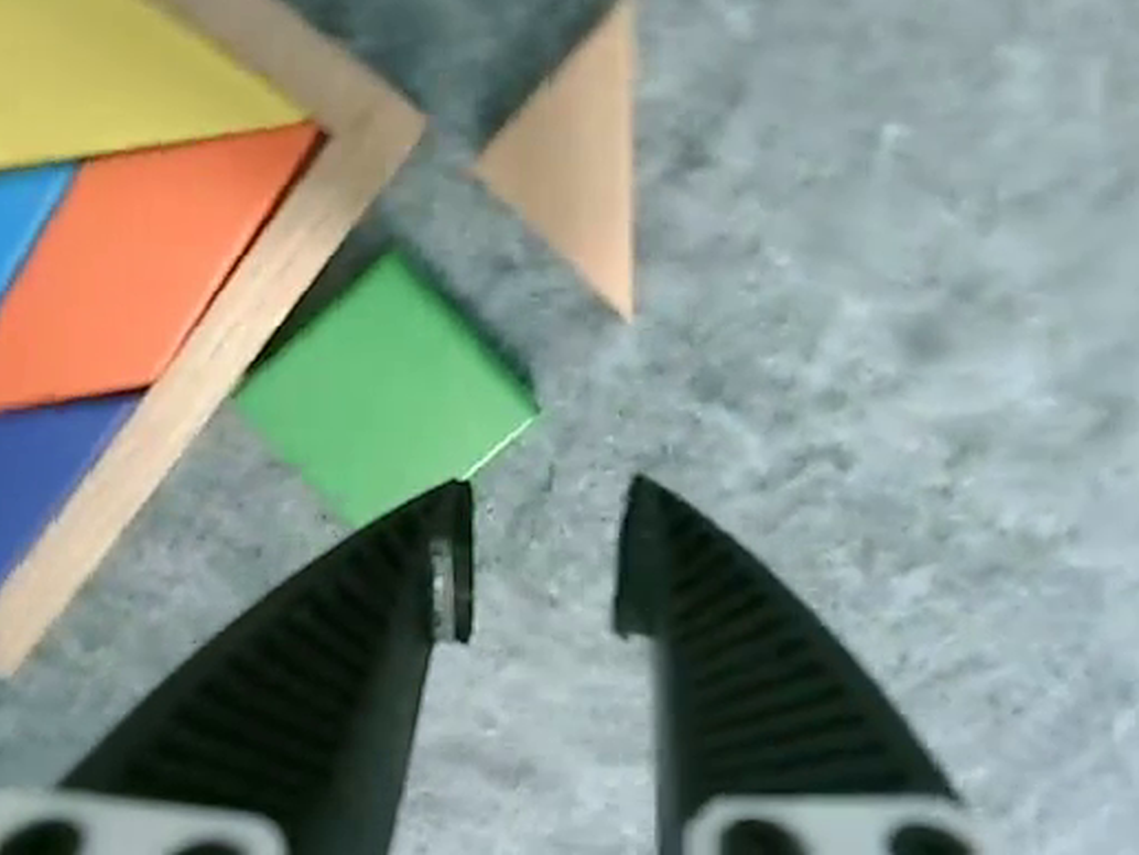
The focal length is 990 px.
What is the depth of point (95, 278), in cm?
14.9
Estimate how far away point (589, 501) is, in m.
0.172
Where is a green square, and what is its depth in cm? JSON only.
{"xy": [384, 388], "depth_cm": 15.6}
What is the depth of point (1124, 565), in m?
0.179
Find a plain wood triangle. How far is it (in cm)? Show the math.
Pixel: (578, 153)
Endpoints: (479, 156), (633, 157)
Apparent size = √((633 - 479)² + (157 - 156)²) = 154 px
True size ≈ 2.3 cm
Depth = focal length · true size / apparent size = 990 · 2.3 / 154 = 14.8 cm
